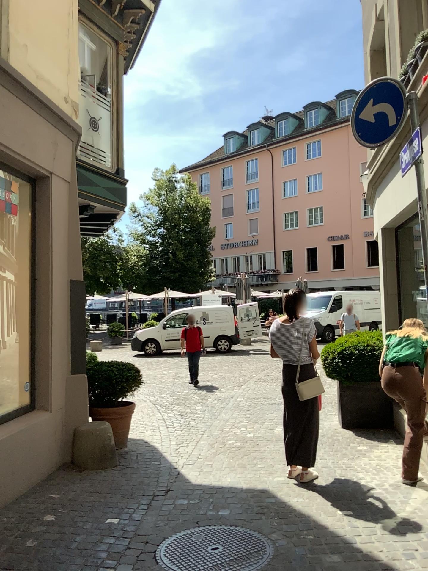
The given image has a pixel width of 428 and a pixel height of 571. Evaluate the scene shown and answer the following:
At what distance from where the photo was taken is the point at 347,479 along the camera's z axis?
3.99 meters

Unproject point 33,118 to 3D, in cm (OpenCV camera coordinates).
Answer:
(-164, -150, 429)

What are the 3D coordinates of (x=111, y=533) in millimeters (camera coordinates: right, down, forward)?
(-698, 1681, 3195)

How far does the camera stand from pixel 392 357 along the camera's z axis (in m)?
4.00

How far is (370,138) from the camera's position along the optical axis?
4000 mm

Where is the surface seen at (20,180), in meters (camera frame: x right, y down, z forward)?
(-1.81, -0.96, 4.40)

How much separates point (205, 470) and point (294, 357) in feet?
4.49

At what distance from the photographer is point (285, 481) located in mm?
4090

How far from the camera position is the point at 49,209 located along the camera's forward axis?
181 inches

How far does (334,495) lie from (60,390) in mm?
2700

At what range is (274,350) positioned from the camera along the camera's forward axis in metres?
4.38

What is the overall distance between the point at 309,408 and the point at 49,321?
259 centimetres

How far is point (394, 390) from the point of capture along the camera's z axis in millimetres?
3990

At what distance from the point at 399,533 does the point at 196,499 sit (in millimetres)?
1506

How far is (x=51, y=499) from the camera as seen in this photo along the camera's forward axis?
383cm

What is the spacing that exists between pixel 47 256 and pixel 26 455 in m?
1.81

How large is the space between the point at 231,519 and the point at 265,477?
95 cm

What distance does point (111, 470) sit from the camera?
4.49m
